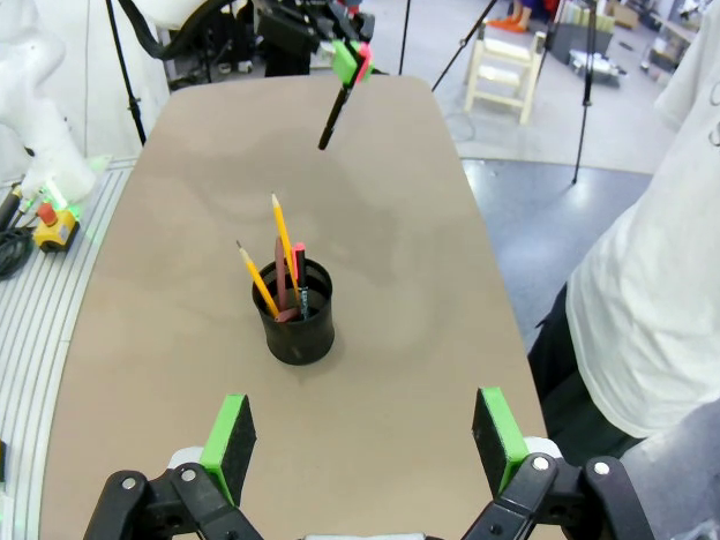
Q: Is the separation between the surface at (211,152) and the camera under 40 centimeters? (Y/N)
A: N
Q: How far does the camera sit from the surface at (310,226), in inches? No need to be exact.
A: 24 inches
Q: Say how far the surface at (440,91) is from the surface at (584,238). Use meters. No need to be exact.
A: 1.49 meters
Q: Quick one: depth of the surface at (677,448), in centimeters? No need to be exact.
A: 125 centimeters
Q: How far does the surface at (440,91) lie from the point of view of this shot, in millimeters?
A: 2772 millimeters
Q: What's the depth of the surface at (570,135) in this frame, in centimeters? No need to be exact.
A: 257 centimeters
